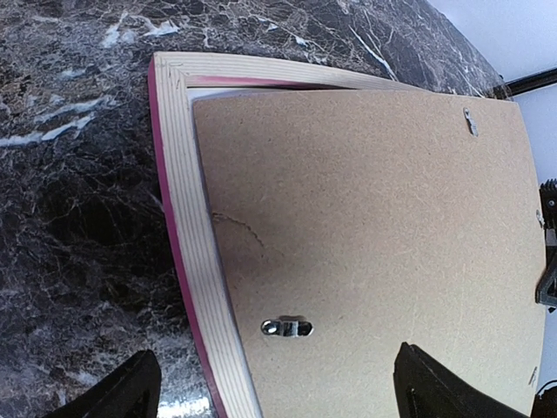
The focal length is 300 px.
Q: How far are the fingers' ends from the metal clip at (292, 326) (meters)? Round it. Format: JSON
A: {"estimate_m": 0.03}
